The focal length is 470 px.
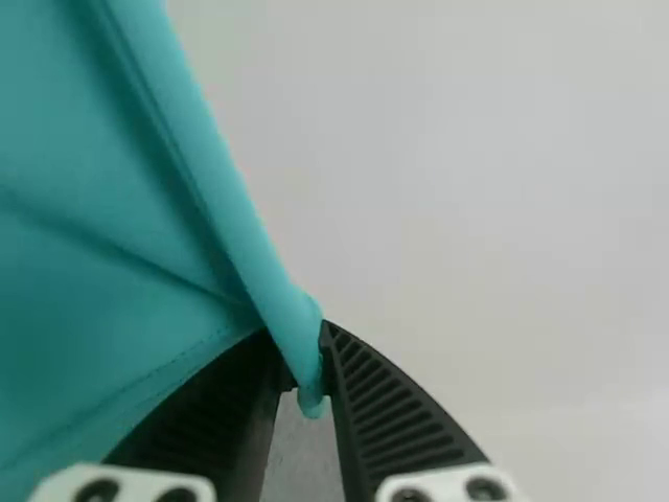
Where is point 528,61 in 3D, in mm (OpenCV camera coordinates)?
(114, -119, 295)

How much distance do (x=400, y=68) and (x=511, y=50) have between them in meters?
0.07

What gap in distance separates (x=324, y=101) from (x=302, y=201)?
0.240ft

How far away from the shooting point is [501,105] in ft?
1.00

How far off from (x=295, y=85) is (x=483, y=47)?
12.5 cm

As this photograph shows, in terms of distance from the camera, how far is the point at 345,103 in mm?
322

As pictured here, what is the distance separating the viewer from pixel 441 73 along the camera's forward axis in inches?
12.03

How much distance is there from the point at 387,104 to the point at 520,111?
8.6 centimetres

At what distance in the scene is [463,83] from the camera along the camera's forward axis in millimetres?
305

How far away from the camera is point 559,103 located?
0.30 m

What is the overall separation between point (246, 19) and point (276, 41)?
2.4 cm

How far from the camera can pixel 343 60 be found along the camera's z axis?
0.31m

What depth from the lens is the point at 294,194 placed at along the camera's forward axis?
0.35m

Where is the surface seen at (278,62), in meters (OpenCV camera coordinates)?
(-0.045, -0.128, 0.321)

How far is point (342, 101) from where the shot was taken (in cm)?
32.2

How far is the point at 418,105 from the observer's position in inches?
12.38

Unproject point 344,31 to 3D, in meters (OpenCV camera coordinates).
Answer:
(0.000, -0.142, 0.307)
